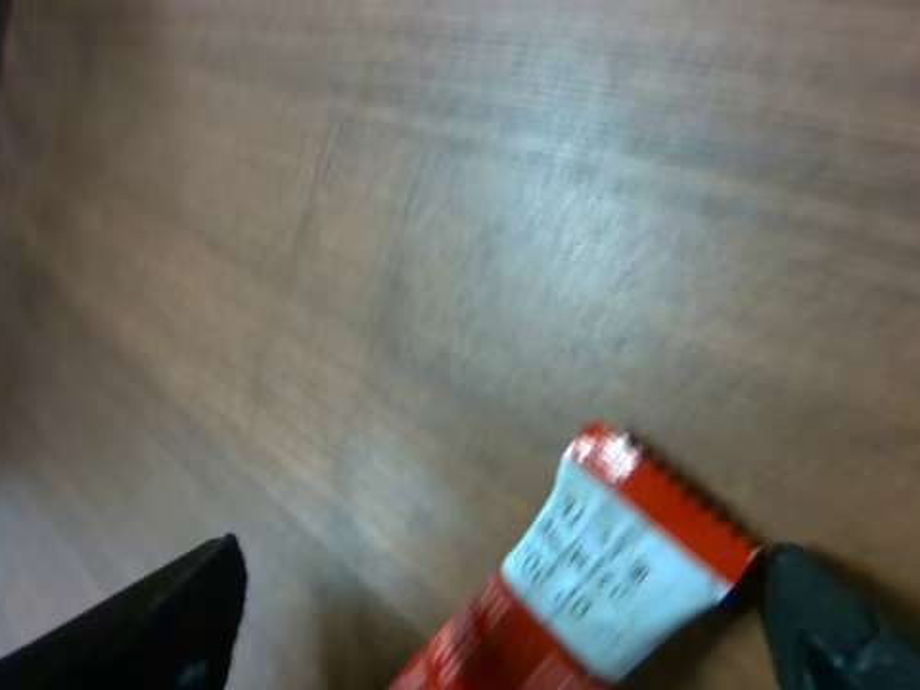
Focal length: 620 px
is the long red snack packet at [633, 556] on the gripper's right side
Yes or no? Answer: Yes
